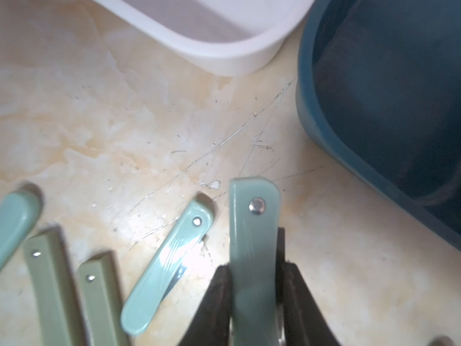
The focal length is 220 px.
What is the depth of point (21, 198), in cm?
15.0
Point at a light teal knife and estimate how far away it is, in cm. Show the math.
Pixel: (194, 223)
Edges: (125, 331), (205, 205)
Size in pixels = √((205 - 125)² + (331 - 205)²) = 149 px
True size ≈ 9.9 cm
Depth = focal length · true size / size in pixels = 220 · 9.9 / 149 = 14.6 cm
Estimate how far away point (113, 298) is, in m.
0.15
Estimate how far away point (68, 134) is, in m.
0.16
